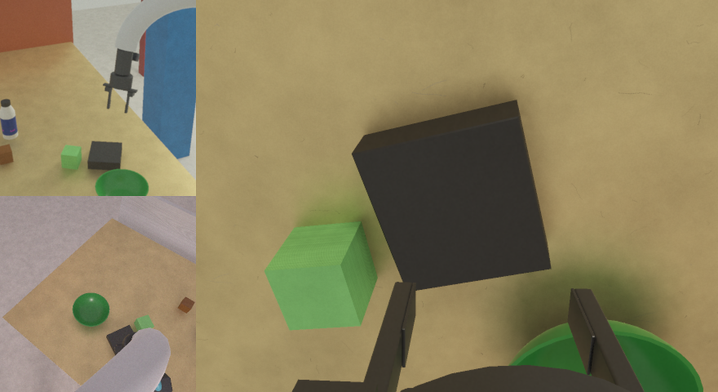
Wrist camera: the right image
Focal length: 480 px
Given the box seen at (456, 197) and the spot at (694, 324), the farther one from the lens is the spot at (694, 324).
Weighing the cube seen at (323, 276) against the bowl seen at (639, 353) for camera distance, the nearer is the cube.
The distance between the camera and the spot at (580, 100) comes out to 0.265 m.
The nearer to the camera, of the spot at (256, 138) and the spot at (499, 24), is the spot at (499, 24).
